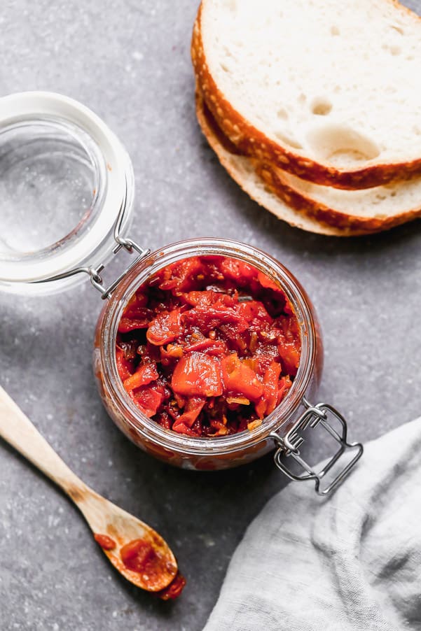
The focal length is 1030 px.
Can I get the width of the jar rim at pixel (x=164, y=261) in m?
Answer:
0.090 m
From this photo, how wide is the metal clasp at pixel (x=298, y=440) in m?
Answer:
0.037 m
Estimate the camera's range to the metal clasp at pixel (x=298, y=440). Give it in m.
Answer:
0.436 m
